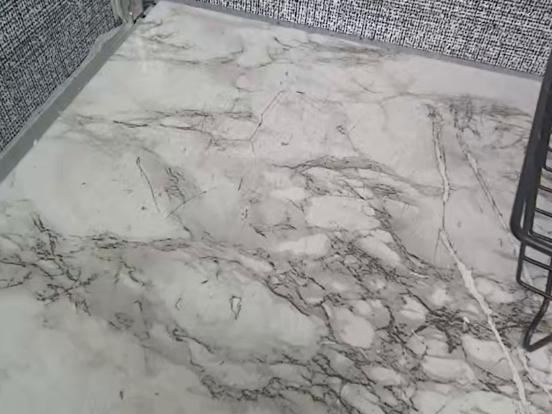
I want to know how far pixel (334, 363) is from the camera. (in inches)
Answer: 11.3 inches
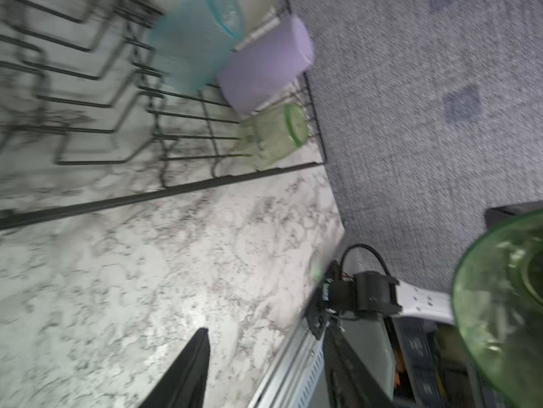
I want to know how far pixel (333, 176) is from the camera. (in inches)
Answer: 30.3 inches
